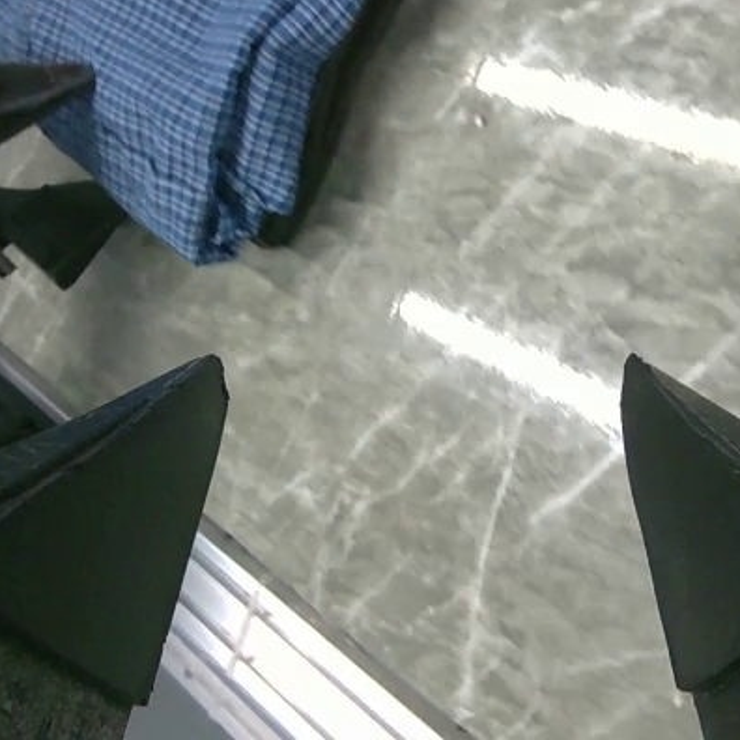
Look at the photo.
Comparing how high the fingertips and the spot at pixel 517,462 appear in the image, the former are higher.
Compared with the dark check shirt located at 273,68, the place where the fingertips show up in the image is lower.
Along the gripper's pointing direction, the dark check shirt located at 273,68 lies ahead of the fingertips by 18.7 centimetres.
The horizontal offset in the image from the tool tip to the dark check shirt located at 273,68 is 6.8 centimetres to the left.
